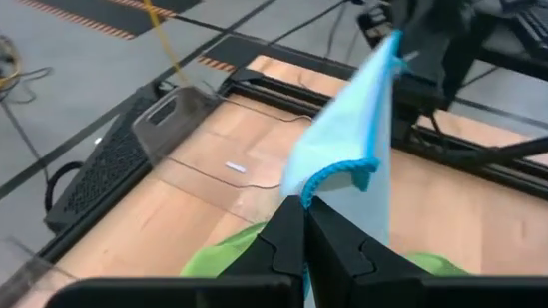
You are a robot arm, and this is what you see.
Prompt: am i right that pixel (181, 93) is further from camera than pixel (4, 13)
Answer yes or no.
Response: no

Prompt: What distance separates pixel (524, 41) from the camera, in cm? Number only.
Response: 84.6

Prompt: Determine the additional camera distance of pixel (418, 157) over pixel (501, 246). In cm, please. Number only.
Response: 13.0

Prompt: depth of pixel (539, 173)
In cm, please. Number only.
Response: 59.1

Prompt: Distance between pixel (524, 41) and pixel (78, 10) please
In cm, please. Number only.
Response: 353.3

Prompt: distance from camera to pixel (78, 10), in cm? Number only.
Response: 306.4

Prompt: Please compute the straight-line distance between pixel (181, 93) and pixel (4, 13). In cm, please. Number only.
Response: 347.1

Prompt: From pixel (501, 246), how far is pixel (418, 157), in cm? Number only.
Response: 20.2

